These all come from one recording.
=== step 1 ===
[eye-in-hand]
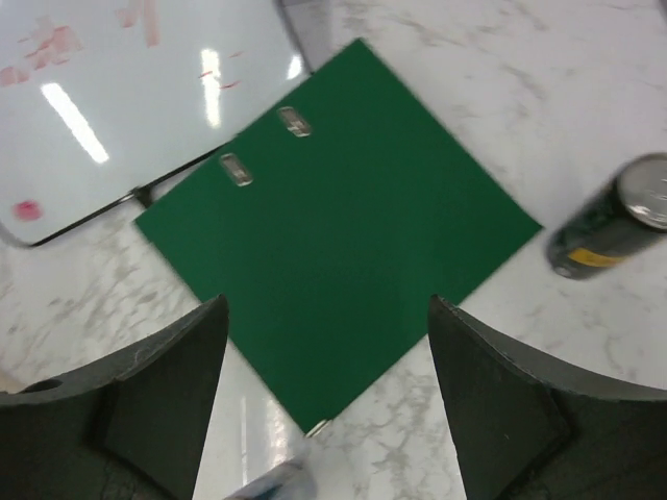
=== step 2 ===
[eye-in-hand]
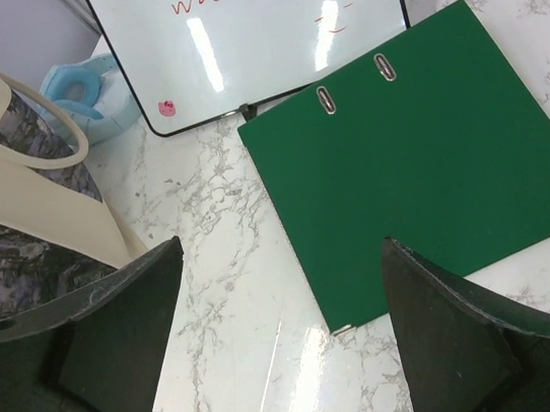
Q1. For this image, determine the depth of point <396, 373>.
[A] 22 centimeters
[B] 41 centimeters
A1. B

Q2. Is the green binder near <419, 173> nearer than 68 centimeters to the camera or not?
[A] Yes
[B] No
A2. A

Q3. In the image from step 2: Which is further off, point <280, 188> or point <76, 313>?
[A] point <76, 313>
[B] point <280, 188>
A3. B

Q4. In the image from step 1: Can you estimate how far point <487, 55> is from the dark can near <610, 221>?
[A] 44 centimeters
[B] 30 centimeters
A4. B

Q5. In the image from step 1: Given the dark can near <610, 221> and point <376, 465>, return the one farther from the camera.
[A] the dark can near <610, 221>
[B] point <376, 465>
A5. B

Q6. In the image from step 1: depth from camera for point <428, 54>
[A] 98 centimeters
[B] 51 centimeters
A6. B

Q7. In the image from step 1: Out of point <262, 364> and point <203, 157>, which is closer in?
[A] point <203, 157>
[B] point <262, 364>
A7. B

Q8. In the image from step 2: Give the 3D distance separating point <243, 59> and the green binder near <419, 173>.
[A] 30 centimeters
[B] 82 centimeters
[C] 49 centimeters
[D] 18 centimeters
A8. A

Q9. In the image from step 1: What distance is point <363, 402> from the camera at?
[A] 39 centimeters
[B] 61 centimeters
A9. A

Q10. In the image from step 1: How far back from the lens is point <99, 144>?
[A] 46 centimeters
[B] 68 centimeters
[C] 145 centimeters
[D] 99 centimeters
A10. A

